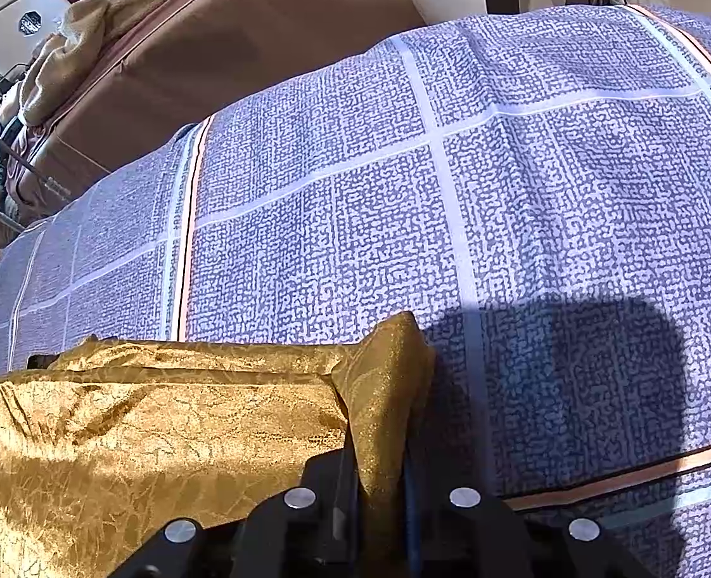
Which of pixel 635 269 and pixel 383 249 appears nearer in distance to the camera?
pixel 635 269

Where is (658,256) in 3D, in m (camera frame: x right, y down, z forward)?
(0.109, -0.015, 0.110)

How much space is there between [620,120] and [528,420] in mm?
132

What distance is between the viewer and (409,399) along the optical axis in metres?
0.106

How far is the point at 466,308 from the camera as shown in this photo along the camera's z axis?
0.447 feet

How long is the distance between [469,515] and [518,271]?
0.090 metres

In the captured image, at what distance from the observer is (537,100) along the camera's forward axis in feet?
0.486

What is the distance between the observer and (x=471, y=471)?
0.116 metres

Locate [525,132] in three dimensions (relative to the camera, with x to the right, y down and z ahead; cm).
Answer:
(7.1, -6.9, 14.6)

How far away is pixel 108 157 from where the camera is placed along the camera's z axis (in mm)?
881

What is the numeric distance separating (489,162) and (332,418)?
0.118 metres

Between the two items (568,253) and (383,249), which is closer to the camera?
(568,253)

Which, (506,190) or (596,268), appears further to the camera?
(506,190)

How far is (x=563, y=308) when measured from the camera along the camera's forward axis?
0.120 m

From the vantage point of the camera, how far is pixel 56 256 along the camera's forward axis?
309 mm

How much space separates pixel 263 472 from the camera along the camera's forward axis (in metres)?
0.130

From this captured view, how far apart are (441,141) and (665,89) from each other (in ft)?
0.388
